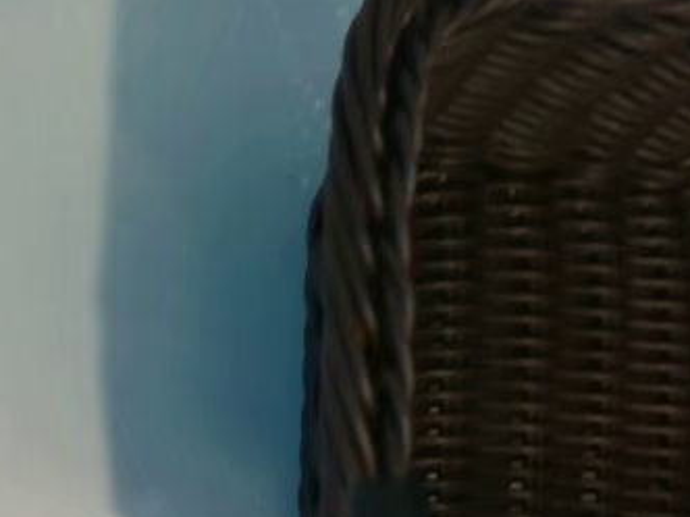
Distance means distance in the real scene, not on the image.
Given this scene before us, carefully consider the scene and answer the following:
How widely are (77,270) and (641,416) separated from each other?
0.17 meters

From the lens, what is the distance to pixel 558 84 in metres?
0.28

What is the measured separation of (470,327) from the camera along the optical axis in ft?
1.03

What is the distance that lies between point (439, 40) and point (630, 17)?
54mm

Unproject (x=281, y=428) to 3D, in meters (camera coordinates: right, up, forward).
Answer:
(-0.018, -0.047, 0.303)

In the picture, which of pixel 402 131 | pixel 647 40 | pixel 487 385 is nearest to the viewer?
pixel 402 131

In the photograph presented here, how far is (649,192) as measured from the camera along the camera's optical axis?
0.33 metres

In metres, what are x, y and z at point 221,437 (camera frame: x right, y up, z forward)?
(-0.034, -0.049, 0.296)

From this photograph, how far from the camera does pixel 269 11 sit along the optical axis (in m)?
0.30

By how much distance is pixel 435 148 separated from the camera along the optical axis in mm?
301

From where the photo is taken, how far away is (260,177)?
301mm

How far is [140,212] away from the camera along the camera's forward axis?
287 mm

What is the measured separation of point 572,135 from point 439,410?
0.09m

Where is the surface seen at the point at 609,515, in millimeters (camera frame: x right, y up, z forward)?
(77, -75, 329)

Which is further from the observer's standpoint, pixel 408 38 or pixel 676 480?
pixel 676 480

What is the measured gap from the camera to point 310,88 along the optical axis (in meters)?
0.31

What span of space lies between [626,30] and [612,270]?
0.311 ft

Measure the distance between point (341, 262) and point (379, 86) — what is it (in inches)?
1.41

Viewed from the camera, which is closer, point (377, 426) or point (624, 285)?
point (377, 426)

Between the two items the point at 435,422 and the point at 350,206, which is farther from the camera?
the point at 435,422

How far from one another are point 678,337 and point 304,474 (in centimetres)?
12.2

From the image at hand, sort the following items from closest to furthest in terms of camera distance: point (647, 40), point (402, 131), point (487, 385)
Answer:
point (402, 131) < point (647, 40) < point (487, 385)

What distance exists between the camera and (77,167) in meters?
0.28
